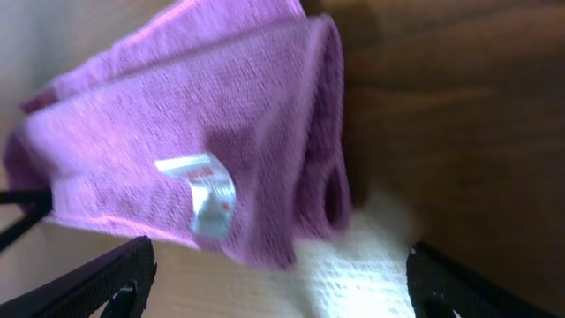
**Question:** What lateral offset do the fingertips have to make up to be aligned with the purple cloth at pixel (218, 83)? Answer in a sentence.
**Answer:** To line the gripper up with the purple cloth at pixel (218, 83), it needs to move 2.3 centimetres to the left.

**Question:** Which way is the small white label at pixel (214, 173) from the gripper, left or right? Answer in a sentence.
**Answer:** For alignment with the small white label at pixel (214, 173), the direction of travel is left.

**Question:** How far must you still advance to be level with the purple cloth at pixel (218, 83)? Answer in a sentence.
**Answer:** Along the tool axis, the purple cloth at pixel (218, 83) sits beyond the tool tip by 3.8 centimetres.

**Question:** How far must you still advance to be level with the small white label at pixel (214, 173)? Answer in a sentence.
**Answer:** The forward offset of the small white label at pixel (214, 173) from the gripper's fingertips along the gripper's pointing direction is 2.2 centimetres.

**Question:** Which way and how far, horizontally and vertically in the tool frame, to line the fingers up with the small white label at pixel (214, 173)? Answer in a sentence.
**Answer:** The sideways and vertical offset from the gripper's axis to the small white label at pixel (214, 173) is 2.4 centimetres to the left and 2.2 centimetres up.

